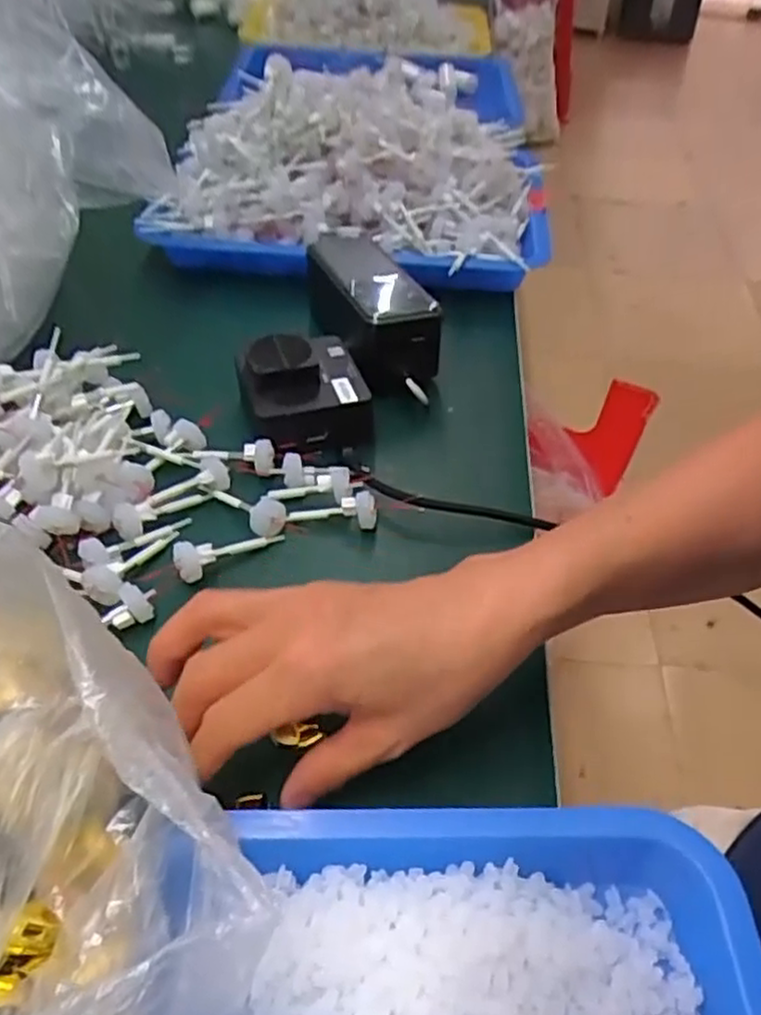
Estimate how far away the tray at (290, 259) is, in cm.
60.7
